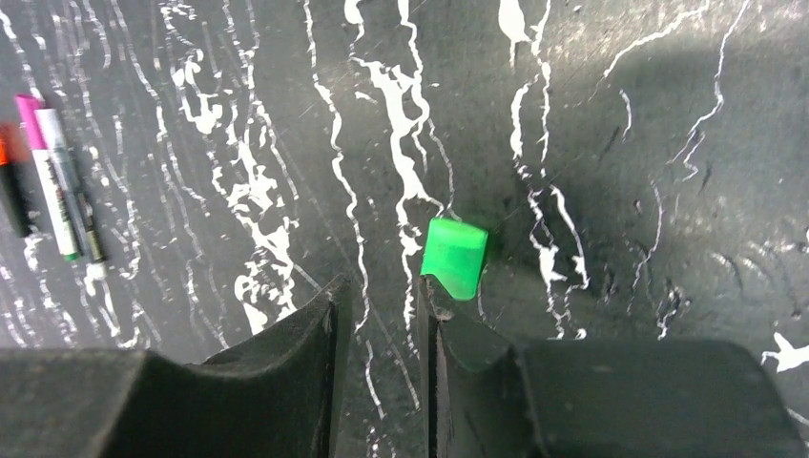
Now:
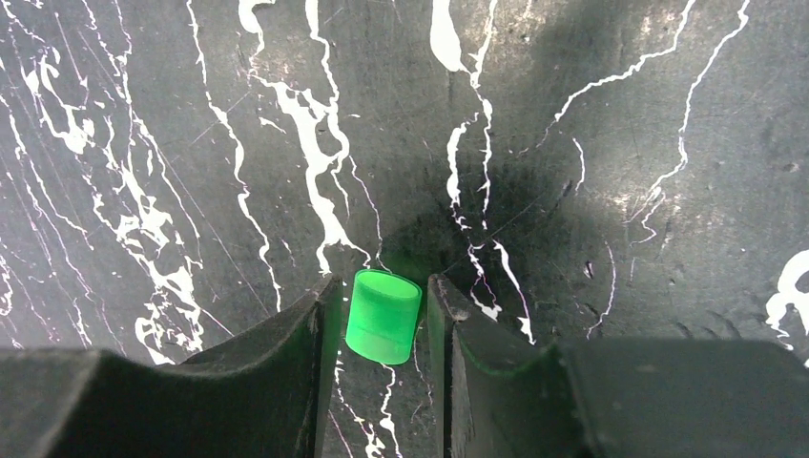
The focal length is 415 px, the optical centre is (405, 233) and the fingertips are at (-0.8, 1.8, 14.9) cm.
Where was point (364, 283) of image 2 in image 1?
[436, 231]
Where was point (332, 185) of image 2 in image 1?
[413, 145]
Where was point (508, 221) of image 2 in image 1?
[564, 168]
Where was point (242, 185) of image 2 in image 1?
[337, 151]
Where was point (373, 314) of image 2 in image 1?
[445, 253]
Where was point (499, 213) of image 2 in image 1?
[556, 160]
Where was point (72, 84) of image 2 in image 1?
[209, 76]
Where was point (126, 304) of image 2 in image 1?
[230, 264]
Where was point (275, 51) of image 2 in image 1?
[372, 36]
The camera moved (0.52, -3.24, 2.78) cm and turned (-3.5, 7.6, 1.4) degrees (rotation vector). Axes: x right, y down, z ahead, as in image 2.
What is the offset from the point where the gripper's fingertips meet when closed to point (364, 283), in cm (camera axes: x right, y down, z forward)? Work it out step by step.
In image 1: (436, 231)
Lens distortion: small
Corrected for the turn = (436, 231) rotated by (3.5, -7.6, -1.4) degrees = (380, 206)
Shift in y = 206 - 283 = -77 px
Pixels from centre = 206 - 233 = -27 px
Depth = (focal length * move down - pixels from centre * move ahead) / shift = (415 * (-3.24) - (-27) * 2.78) / (-77) = (-1344.6 - (-75.06)) / (-77) = -1269.54 / (-77) = 16.5 cm
Right of the camera = (x - centre x) * depth / focal length = (364 - 405) * 16.5 / 415 = -1.6 cm
Down from the camera = (y - centre y) * depth / focal length = (283 - 233) * 16.5 / 415 = 2.0 cm
Offset = (right, down, depth) - fingertips = (-1.6, 2.0, 16.5) - (-0.8, 1.8, 14.9) = (-0.8, 0.2, 1.6) cm
Would closing now pinch that exact spot? maybe
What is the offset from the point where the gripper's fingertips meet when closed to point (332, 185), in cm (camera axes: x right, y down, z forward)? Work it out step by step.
In image 1: (413, 145)
Lens distortion: small
Corrected for the turn = (413, 145) rotated by (3.5, -7.6, -1.4) degrees = (355, 118)
Shift in y = 118 - 185 = -67 px
Pixels from centre = 118 - 233 = -115 px
Depth = (focal length * move down - pixels from centre * move ahead) / shift = (415 * (-3.24) - (-115) * 2.78) / (-67) = (-1344.6 - (-319.7)) / (-67) = -1024.9 / (-67) = 15.3 cm
Right of the camera = (x - centre x) * depth / focal length = (332 - 405) * 15.3 / 415 = -2.7 cm
Down from the camera = (y - centre y) * depth / focal length = (185 - 233) * 15.3 / 415 = -1.8 cm
Offset = (right, down, depth) - fingertips = (-2.7, -1.8, 15.3) - (-0.8, 1.8, 14.9) = (-1.9, -3.6, 0.4) cm
Would closing now pinch that exact spot? no
